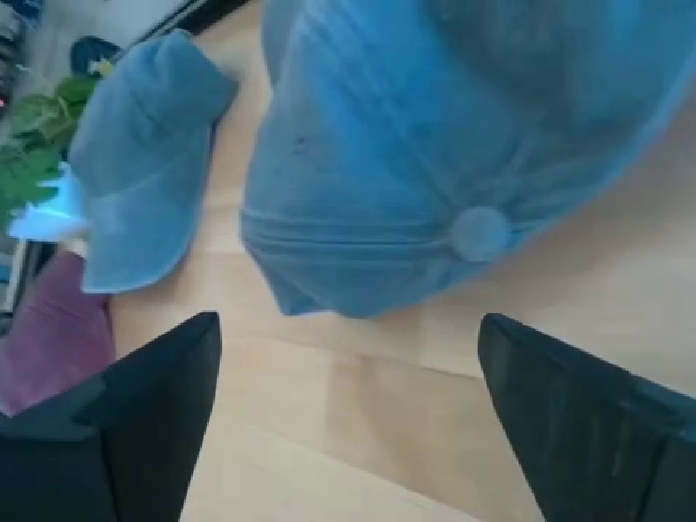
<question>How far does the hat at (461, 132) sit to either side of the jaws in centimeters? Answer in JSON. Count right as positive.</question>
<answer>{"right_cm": 3.6}</answer>
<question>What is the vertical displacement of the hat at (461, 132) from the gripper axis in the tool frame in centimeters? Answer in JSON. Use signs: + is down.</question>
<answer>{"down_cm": -4.2}</answer>
